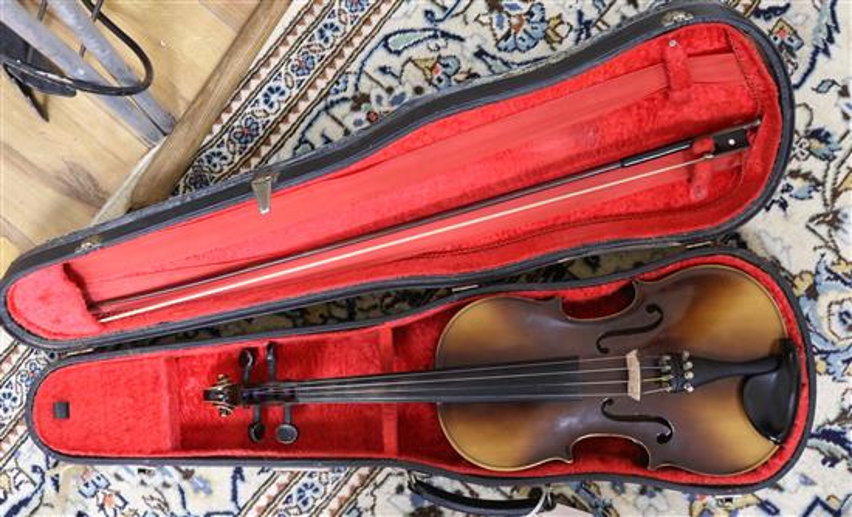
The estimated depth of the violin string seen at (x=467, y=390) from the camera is ninety-eight centimetres.
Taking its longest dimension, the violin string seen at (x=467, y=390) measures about thirty-nine centimetres.
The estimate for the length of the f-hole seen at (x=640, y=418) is seven centimetres.
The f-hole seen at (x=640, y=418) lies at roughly ninety-eight centimetres from the camera.
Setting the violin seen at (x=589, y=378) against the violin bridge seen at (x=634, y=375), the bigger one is the violin.
